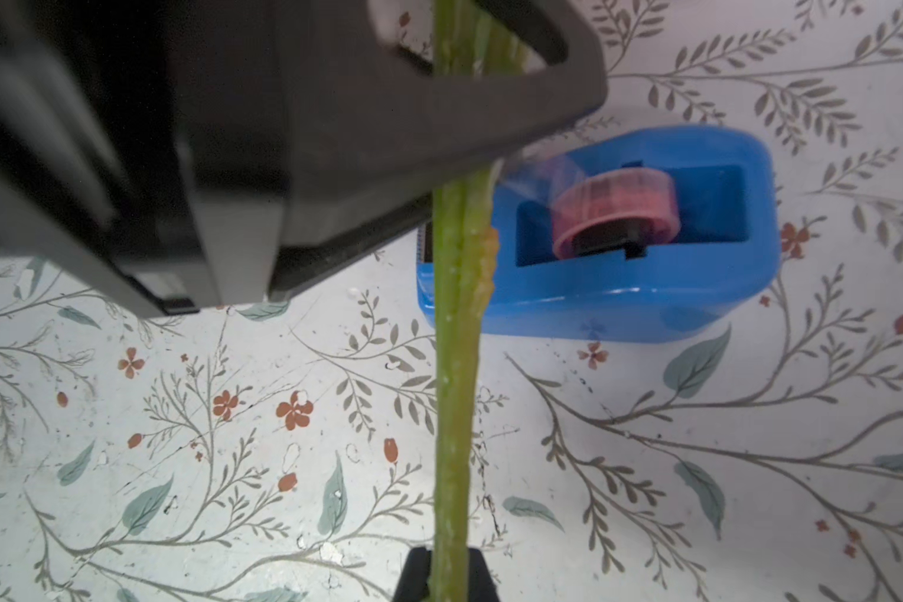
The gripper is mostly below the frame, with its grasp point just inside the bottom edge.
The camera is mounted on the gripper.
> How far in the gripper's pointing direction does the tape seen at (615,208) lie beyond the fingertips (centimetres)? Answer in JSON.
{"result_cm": 5.0}
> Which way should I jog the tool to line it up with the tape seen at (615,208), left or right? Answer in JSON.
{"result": "right"}
